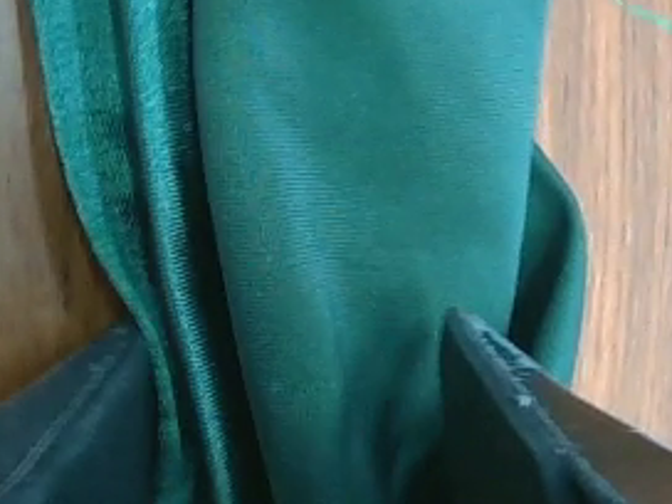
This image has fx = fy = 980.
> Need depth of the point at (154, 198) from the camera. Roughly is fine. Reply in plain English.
It's roughly 138 mm from the lens.
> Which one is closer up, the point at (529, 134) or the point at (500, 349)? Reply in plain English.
The closer one is the point at (500, 349).
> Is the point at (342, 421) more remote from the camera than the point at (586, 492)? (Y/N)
Y
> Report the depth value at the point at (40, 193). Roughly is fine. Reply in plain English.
The point at (40, 193) sits about 147 mm away.
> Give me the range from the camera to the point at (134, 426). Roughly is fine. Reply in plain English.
It's 129 mm away.
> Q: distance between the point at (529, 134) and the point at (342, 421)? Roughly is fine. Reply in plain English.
That's roughly 57 mm.
